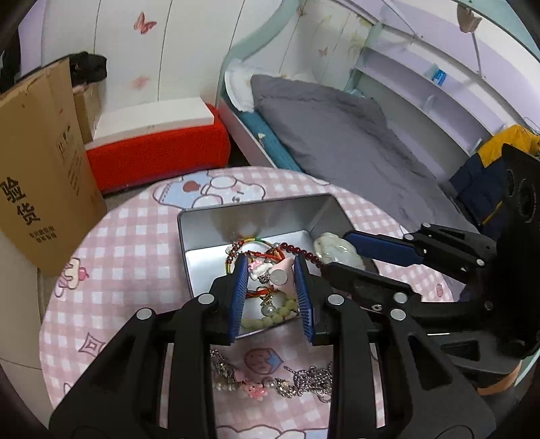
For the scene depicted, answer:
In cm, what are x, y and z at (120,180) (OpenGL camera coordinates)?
(-75.9, 14.3, -84.6)

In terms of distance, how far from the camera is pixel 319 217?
0.705 feet

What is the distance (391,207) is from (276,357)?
711mm

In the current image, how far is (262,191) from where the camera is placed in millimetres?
259

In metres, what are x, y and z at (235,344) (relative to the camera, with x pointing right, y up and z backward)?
(-0.030, -0.114, -0.146)

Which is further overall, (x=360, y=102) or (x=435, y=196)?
(x=360, y=102)

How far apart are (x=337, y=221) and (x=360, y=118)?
1.245 m

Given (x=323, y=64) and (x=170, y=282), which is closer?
(x=170, y=282)

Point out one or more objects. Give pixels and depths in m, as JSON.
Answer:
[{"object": "open tin", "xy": [189, 236], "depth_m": 0.165}, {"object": "pink charm", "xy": [289, 283], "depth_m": 0.115}]

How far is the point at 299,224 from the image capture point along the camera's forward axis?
0.222 metres

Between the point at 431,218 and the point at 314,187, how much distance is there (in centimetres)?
74.7

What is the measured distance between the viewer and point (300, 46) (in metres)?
1.082

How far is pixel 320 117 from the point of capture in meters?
0.971

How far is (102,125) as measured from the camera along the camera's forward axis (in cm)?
71.8

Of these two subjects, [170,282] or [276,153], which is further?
[276,153]

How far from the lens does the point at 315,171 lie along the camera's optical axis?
0.733m

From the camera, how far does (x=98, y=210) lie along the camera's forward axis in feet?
2.319

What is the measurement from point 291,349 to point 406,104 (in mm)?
1701
